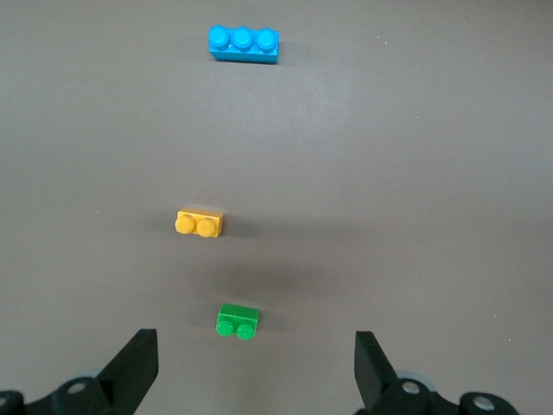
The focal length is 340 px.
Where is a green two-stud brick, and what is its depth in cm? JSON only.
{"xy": [237, 321], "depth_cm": 52.6}
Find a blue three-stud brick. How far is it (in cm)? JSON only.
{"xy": [245, 42], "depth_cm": 44.0}
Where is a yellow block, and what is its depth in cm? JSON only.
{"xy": [200, 224], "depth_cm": 48.6}
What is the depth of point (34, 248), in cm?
54.2
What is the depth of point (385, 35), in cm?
49.0
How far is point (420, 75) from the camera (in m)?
0.500
